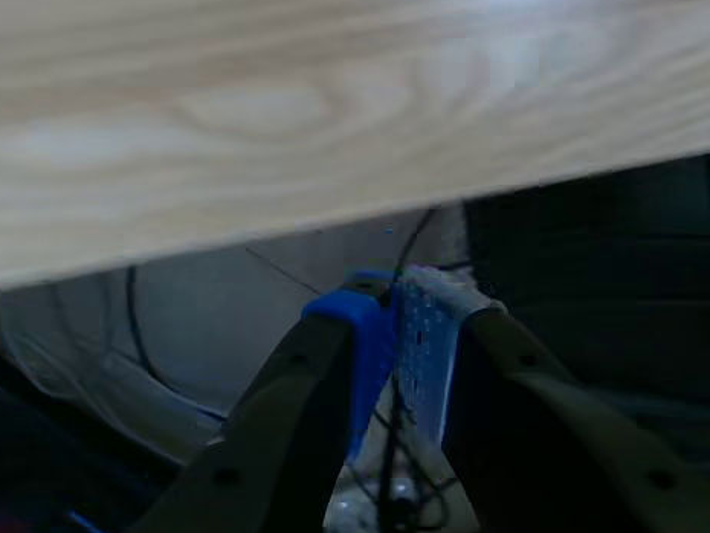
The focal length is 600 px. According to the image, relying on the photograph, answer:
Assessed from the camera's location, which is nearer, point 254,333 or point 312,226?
point 312,226

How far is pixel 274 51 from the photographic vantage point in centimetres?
14.2

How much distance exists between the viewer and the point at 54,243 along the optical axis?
14.1cm

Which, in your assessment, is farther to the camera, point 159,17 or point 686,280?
point 686,280

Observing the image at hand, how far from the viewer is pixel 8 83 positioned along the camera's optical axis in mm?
140

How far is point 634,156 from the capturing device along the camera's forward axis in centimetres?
14.5

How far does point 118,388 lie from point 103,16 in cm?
83.9

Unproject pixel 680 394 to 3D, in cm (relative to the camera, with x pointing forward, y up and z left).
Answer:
(38.7, -8.3, -21.0)

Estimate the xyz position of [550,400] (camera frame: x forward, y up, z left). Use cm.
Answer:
(7.9, -1.8, -2.6)

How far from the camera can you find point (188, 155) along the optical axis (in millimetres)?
142

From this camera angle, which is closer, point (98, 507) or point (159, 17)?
point (159, 17)

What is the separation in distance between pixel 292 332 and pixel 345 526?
33.72 inches

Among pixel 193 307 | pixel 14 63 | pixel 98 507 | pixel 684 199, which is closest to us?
pixel 14 63

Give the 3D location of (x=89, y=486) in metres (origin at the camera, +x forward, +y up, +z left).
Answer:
(0.774, -0.288, 0.348)

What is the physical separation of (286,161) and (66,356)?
86.5 centimetres

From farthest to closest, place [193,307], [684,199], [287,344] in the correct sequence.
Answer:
1. [193,307]
2. [684,199]
3. [287,344]

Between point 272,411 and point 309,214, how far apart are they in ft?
0.235

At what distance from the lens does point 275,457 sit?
7.0 centimetres

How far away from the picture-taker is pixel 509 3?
0.143 meters

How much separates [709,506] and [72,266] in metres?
0.134

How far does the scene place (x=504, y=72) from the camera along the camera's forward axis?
0.144m

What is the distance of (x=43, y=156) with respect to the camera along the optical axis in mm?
141

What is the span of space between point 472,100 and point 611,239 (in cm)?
27.6
